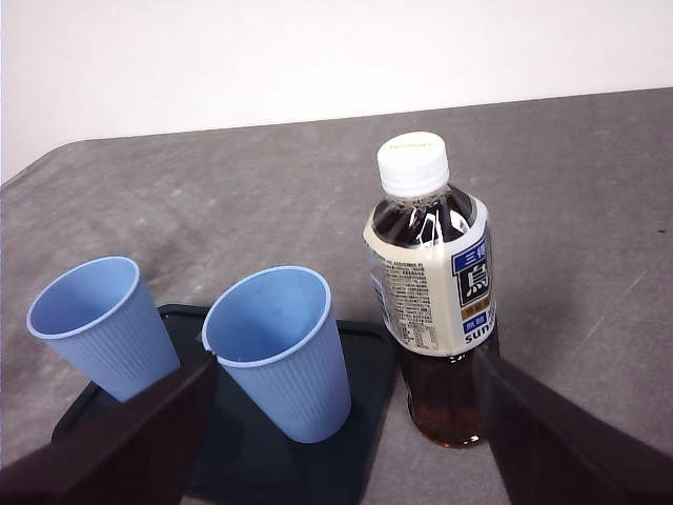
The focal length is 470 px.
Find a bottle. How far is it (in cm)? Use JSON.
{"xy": [426, 236], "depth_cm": 21.0}
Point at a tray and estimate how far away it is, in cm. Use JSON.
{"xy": [248, 463], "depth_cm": 33.1}
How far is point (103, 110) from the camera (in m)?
0.850
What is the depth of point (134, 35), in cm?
73.5
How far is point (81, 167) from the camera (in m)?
0.824
